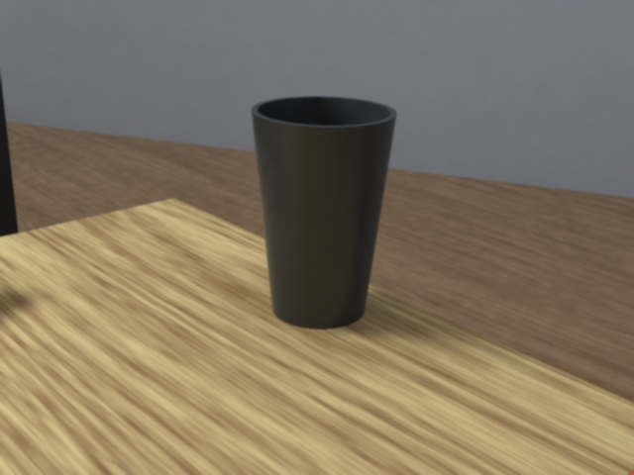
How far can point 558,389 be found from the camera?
376 millimetres

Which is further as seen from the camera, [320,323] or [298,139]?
[320,323]

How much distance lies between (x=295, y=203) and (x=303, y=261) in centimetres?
3.2

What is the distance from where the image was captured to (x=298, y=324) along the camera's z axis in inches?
16.82

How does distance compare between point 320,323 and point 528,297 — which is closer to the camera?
point 320,323

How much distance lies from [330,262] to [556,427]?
0.434ft

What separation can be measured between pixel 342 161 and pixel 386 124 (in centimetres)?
2.9

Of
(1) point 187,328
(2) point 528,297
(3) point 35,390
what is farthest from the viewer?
(2) point 528,297

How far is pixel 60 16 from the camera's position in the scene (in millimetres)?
4338

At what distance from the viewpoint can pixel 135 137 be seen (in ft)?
14.53

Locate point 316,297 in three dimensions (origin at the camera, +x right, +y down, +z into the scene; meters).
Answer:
(0.000, 0.031, 0.417)

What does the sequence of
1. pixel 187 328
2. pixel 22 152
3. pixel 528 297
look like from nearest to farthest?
1. pixel 187 328
2. pixel 528 297
3. pixel 22 152

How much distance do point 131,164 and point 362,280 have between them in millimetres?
3638

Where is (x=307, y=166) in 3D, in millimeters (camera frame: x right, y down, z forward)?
(-4, -33, 386)

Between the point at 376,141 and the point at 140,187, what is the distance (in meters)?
3.31

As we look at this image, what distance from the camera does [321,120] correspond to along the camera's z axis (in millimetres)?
445

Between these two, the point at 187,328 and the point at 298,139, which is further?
the point at 187,328

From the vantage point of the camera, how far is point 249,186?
3649mm

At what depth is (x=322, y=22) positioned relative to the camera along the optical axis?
386.0cm

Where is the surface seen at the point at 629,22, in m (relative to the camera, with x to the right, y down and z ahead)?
(1.303, -0.899, 3.409)

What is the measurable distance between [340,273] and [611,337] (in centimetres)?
214.8

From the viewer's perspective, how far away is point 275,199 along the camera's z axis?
0.40 meters

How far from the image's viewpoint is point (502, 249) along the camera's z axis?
3.00 m
